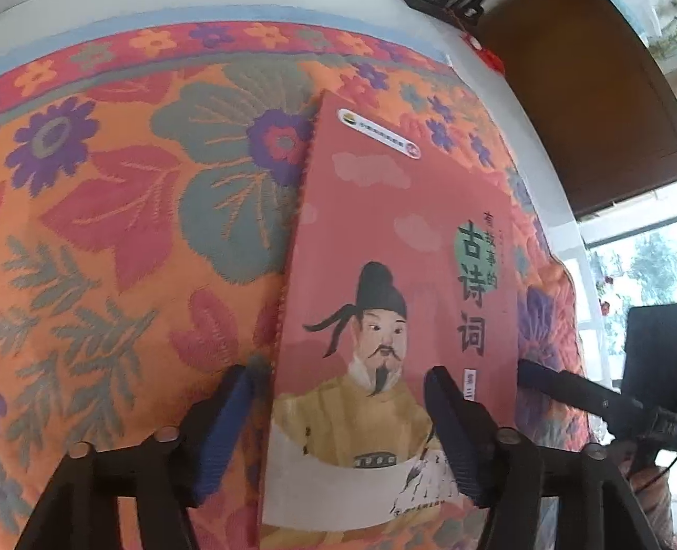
Out of the point at [144, 75] and the point at [328, 56], which one is the farther away? The point at [328, 56], I'd say.
Which sits closer to the camera, the point at [173, 295] or the point at [504, 232], in this frame? The point at [173, 295] is the nearer one.
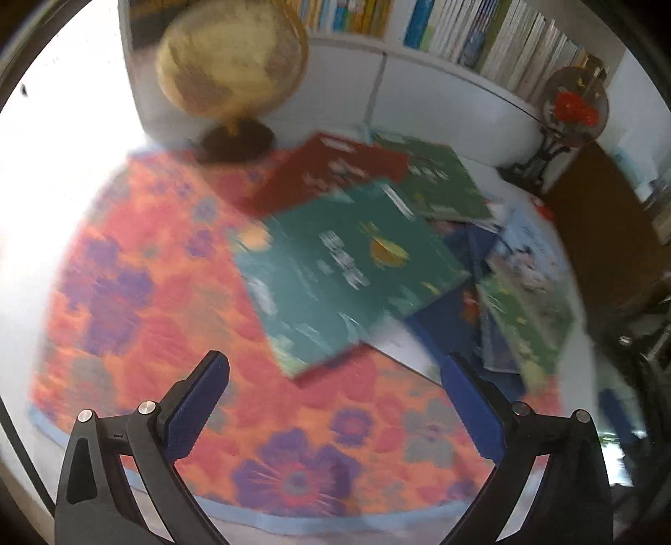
Out of the point at [389, 362] and the point at [215, 242], which one is the farther away? The point at [215, 242], I'd say.
Which sits closer to the camera, the point at [529, 182] or the point at [271, 213], in this frame? The point at [271, 213] is the nearer one.
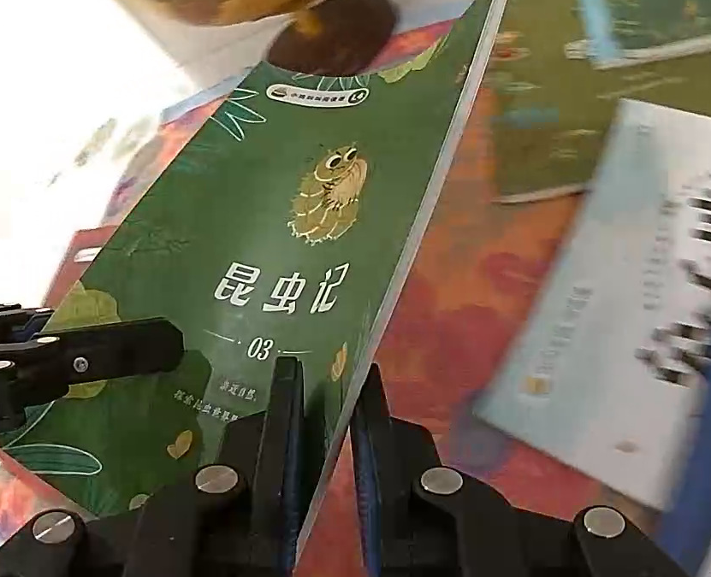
Out of the point at [593, 332] and the point at [623, 485], which one is the farther away? The point at [593, 332], I'd say.
Which sits closer to the camera, the point at [115, 394] or the point at [631, 238], in this frame? The point at [115, 394] is the nearer one.
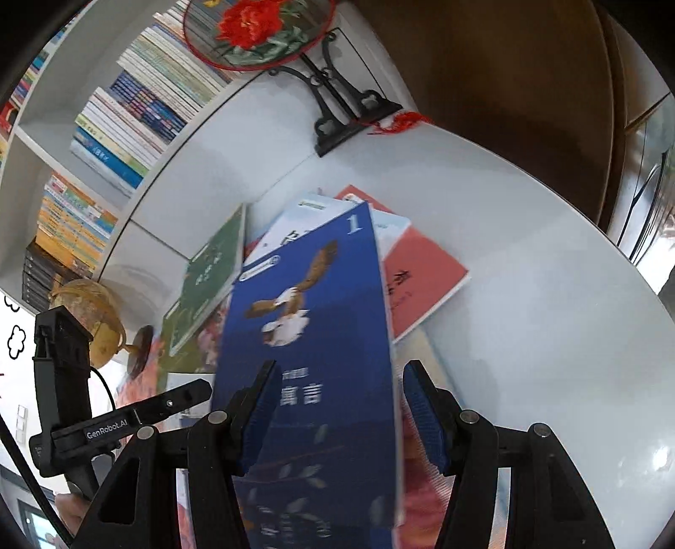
Out of the point at [413, 433] and the point at [240, 237], which one is the farther away? The point at [240, 237], I'd say.
Which sits closer to the camera, the point at [217, 366] or the point at [473, 240], in this frame? The point at [473, 240] is the nearer one.
